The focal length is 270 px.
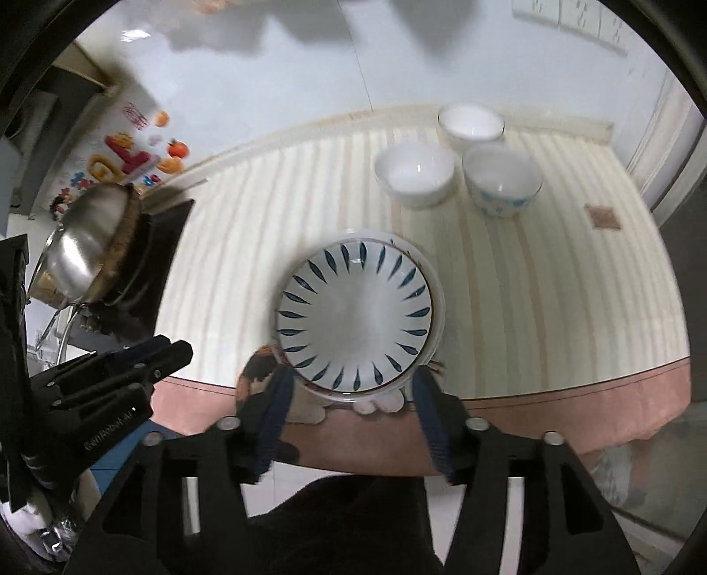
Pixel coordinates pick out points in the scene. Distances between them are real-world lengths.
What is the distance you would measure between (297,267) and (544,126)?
1.794 ft

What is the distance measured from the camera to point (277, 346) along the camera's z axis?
30.7 centimetres

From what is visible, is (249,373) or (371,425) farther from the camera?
(249,373)

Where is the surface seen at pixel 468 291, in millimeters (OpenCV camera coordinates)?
(144, -11, 318)

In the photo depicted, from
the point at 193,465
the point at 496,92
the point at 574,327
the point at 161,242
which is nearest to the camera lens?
the point at 193,465

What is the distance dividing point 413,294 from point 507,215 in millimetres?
183

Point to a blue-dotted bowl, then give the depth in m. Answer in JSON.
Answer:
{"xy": [502, 179], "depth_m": 0.354}

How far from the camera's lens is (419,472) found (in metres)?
0.260

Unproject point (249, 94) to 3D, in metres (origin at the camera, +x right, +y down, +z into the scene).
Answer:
(-0.188, -0.379, 0.373)

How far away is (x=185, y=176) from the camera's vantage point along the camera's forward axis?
0.544 metres

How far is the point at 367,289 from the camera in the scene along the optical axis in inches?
12.96

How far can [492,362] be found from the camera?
282mm

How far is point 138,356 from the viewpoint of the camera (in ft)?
0.470

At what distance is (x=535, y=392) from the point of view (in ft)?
0.834

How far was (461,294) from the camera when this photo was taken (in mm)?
319

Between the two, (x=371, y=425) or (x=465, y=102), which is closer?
(x=371, y=425)

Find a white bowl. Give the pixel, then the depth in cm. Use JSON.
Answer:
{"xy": [415, 174], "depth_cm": 39.4}

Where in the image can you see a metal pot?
[88, 239]

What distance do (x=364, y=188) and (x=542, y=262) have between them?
29.2 centimetres

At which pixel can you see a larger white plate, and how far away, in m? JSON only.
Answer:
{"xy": [438, 287], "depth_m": 0.287}

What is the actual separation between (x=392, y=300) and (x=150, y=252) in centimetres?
51.7
